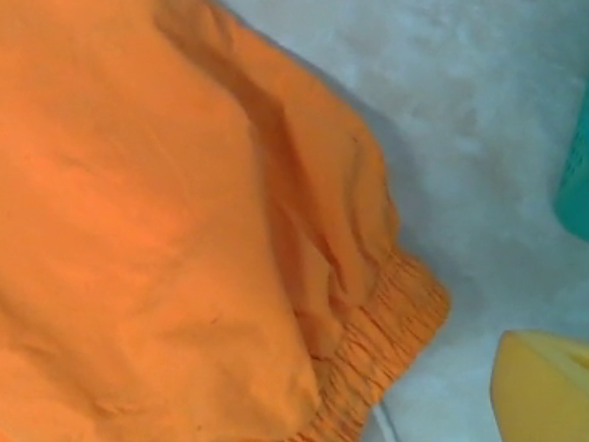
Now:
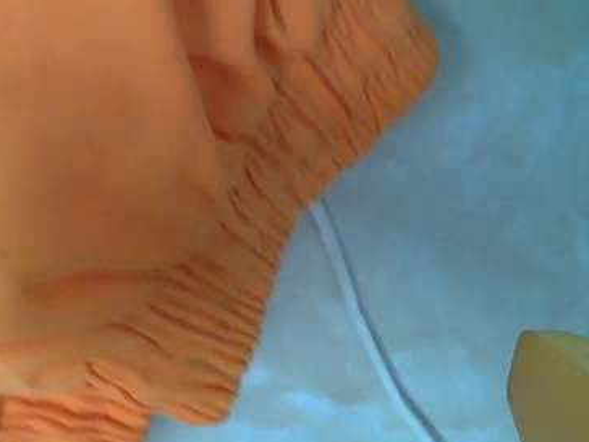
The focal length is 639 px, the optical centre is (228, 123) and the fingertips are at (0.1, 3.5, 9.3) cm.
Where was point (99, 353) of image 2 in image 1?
out of view
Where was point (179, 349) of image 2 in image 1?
out of view
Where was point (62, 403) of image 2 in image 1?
out of view
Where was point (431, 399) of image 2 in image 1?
out of view
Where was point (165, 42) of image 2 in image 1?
[282, 306]
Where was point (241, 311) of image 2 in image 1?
out of view
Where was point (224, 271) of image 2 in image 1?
out of view
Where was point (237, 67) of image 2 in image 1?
[320, 315]
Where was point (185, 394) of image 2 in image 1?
out of view
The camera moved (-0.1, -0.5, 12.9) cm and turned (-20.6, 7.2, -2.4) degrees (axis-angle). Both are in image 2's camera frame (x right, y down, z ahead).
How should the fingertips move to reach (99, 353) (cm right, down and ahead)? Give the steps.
In image 1: out of view, so can't triangulate
Depth by eye ≈ 15.7 cm
Right of the camera = (x - centre x) · depth / focal length = (99 - 228) · 15.7 / 639 = -3.2 cm
Down from the camera = (y - centre y) · depth / focal length = (353 - 123) · 15.7 / 639 = 5.7 cm
From the fingertips = (right, down, depth) - fingertips = (-3.2, 5.7, 15.7) - (0.1, 3.5, 9.3) = (-3.3, 2.2, 6.4) cm
Between the fingers? no
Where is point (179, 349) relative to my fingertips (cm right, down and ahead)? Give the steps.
In image 1: out of view, so can't triangulate
Depth by eye ≈ 16.9 cm
Right of the camera = (x - centre x) · depth / focal length = (179 - 228) · 16.9 / 639 = -1.3 cm
Down from the camera = (y - centre y) · depth / focal length = (349 - 123) · 16.9 / 639 = 6.0 cm
From the fingertips = (right, down, depth) - fingertips = (-1.3, 6.0, 16.9) - (0.1, 3.5, 9.3) = (-1.4, 2.5, 7.6) cm
Between the fingers? no
